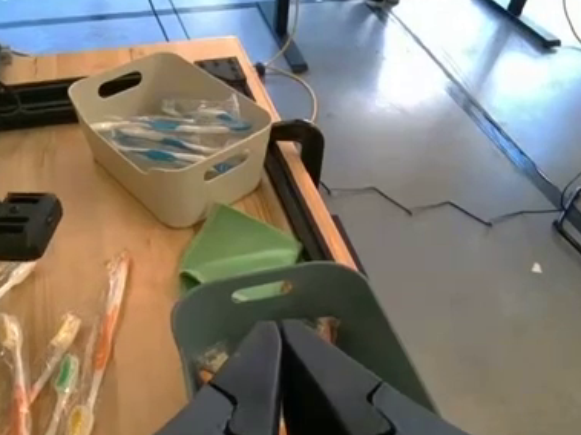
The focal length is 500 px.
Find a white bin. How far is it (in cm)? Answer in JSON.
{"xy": [175, 192], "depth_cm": 45.6}
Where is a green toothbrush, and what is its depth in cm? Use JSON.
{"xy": [66, 380], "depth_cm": 37.9}
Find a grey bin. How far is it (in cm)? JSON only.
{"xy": [213, 319], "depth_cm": 36.9}
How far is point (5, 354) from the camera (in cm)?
39.5
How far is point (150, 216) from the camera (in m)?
0.51
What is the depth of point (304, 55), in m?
2.48
